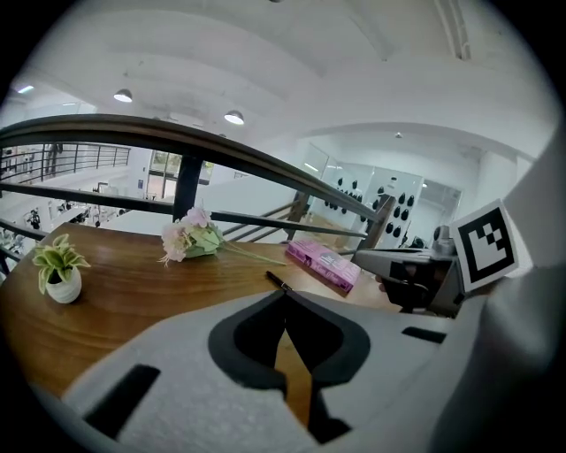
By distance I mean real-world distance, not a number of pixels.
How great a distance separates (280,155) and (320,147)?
1275mm

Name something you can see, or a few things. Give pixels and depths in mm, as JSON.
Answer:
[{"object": "pink book", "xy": [323, 264], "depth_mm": 380}, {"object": "black marker", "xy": [279, 281], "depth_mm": 287}]

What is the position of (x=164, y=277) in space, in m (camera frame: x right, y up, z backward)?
(-0.210, -0.094, -0.183)

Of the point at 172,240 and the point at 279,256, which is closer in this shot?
the point at 172,240

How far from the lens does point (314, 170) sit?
382.1 cm

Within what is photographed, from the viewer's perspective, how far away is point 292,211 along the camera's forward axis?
8.244 feet

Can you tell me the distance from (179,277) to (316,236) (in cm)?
370.7

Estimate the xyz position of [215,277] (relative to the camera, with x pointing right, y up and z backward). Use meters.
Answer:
(-0.132, -0.104, -0.239)

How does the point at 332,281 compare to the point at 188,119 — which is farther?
the point at 188,119

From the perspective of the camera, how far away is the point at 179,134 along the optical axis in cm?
25.1

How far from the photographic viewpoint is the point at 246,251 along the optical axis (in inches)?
14.49

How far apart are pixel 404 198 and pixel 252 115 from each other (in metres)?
5.097

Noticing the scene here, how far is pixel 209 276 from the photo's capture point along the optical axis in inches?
9.25

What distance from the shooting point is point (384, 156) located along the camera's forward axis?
2737 millimetres

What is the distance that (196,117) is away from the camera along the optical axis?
10.493ft

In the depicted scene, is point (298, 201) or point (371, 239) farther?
point (298, 201)

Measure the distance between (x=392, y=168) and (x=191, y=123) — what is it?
6.158 m

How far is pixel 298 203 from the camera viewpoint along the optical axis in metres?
2.440
